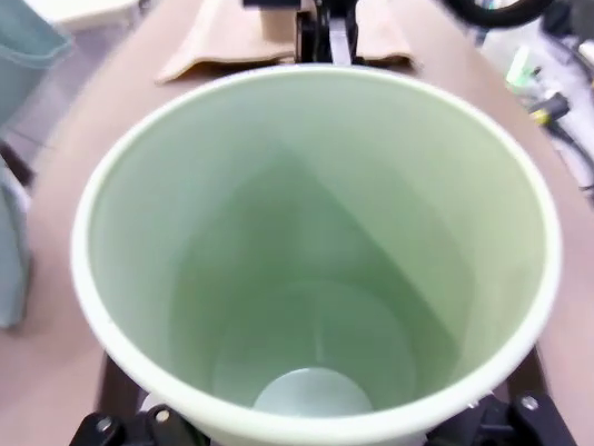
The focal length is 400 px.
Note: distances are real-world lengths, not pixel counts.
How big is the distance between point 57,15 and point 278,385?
111.2 cm

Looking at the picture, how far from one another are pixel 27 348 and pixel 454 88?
0.56 m

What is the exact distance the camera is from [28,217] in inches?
13.61

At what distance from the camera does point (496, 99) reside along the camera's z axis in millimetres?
486

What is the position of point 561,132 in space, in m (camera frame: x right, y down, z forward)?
(0.536, -0.180, 0.684)

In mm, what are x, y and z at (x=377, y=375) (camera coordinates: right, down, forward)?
(35, 66, 165)

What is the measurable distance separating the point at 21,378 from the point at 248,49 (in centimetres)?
49.7

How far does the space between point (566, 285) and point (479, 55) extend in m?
0.44

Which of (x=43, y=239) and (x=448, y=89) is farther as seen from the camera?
(x=448, y=89)

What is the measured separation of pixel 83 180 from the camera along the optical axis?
37.8 cm

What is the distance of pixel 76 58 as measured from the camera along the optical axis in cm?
245.5

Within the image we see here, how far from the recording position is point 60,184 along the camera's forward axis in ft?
1.24

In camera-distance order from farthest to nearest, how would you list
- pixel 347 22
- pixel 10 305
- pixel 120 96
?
pixel 120 96, pixel 10 305, pixel 347 22

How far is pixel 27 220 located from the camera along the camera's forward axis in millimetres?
343

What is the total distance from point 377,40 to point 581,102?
619 mm

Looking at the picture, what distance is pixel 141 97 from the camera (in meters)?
0.48

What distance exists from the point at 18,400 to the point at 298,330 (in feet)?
0.76

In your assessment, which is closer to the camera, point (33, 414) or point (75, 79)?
point (33, 414)

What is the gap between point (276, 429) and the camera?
0.166ft

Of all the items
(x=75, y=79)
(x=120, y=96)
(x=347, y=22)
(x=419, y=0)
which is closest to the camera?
(x=347, y=22)

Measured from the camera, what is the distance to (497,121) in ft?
1.48

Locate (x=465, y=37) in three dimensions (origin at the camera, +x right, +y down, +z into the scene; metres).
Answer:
(0.304, -0.331, 0.630)

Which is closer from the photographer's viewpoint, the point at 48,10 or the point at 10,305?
the point at 10,305
